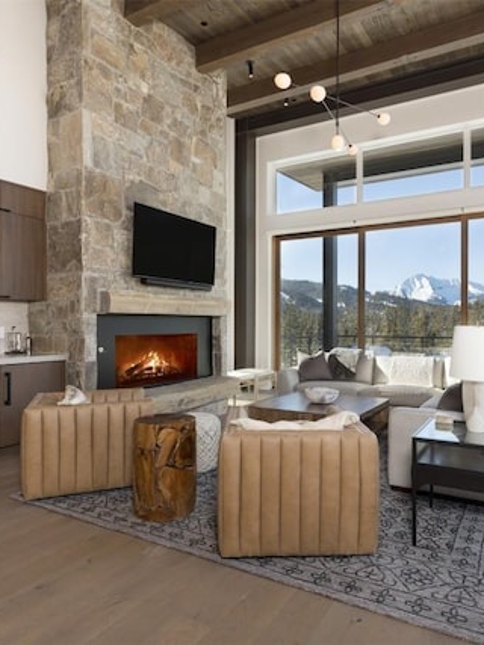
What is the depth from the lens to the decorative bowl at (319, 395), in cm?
406.6
